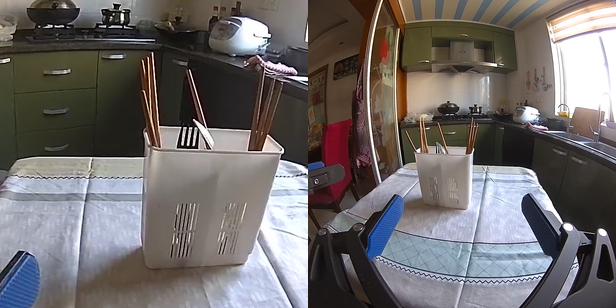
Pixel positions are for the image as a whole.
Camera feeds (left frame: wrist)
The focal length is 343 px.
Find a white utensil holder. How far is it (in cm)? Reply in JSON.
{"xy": [210, 206], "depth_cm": 36.1}
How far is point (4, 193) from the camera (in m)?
0.489
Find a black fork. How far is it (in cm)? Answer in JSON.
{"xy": [189, 137], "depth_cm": 38.3}
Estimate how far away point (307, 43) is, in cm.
174.2
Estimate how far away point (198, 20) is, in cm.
233.3
